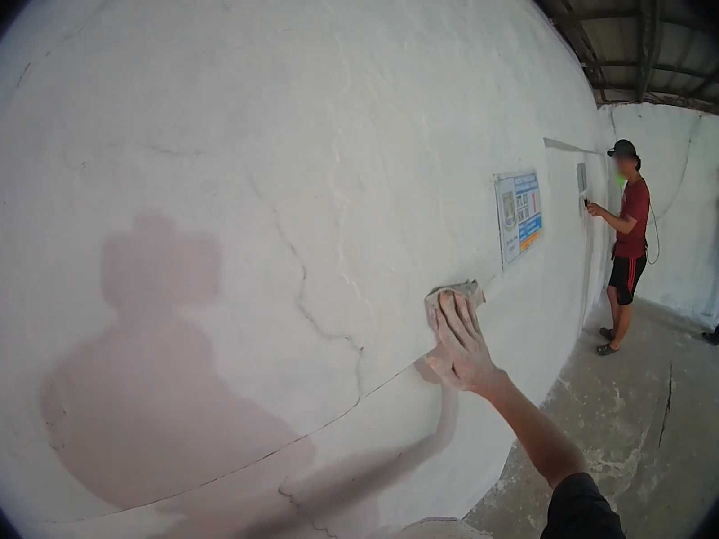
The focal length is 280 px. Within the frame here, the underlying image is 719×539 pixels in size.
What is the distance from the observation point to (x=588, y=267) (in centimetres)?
175.8

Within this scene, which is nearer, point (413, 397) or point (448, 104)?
point (448, 104)

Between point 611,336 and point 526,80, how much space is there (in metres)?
2.514

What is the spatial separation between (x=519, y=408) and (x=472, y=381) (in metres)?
0.103

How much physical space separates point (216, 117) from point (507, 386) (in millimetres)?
488

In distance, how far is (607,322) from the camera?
6.166 ft

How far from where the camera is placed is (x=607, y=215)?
120.0cm

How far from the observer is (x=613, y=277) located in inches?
60.60

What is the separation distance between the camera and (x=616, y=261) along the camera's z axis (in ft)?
4.984

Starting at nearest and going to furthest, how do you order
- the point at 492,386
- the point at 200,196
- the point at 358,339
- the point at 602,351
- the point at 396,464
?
the point at 200,196
the point at 358,339
the point at 492,386
the point at 396,464
the point at 602,351

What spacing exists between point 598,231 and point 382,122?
8.915 ft

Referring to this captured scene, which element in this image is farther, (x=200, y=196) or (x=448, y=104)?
(x=448, y=104)

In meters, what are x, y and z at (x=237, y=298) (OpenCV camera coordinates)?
(-0.095, 0.022, 0.201)

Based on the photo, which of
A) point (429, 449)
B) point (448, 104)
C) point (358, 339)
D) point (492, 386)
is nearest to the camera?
point (358, 339)

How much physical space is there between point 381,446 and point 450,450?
0.927ft

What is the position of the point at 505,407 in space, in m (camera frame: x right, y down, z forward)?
(0.232, 0.216, 0.355)

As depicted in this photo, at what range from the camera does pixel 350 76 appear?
23.2 cm

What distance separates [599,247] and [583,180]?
115.0cm

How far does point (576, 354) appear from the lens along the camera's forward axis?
179.4 cm

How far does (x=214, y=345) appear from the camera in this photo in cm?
19.0

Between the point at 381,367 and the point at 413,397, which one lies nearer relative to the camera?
the point at 381,367

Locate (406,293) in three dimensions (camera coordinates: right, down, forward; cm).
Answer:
(5.2, 2.7, 30.7)

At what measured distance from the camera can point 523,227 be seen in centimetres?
48.9
